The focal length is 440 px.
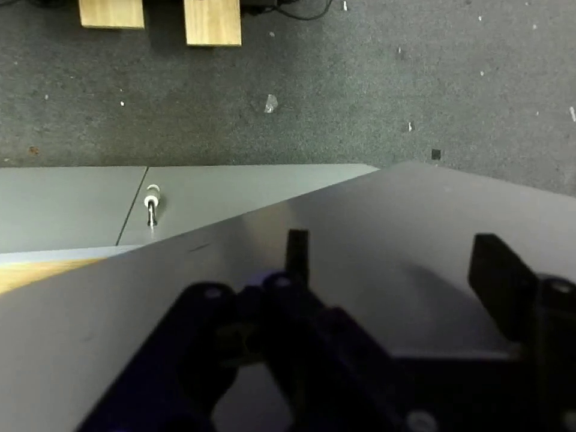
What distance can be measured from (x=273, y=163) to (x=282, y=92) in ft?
0.672

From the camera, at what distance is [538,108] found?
59.36 inches

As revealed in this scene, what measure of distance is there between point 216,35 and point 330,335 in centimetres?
111.8

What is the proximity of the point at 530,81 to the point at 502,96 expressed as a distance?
0.120 metres

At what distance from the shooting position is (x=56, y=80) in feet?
3.714

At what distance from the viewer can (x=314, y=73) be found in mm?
1282

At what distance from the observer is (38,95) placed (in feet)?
3.709

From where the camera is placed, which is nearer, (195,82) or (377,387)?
(377,387)

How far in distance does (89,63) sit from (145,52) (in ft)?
0.460

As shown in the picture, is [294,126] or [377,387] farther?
[294,126]

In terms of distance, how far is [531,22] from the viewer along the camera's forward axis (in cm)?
142.6

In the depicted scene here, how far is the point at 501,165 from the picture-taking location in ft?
4.986

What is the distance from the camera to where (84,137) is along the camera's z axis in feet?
3.856

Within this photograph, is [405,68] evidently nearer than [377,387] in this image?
No

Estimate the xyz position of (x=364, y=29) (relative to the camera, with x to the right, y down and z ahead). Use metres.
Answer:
(0.226, -0.549, 1.292)

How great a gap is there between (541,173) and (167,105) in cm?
130.6

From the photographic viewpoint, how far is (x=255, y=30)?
121.7cm

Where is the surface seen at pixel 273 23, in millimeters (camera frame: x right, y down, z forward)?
(-40, -535, 1223)

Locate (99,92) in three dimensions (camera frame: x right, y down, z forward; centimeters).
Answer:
(-48.8, -32.1, 115.9)

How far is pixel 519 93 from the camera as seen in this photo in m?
1.476

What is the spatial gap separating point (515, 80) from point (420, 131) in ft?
1.266
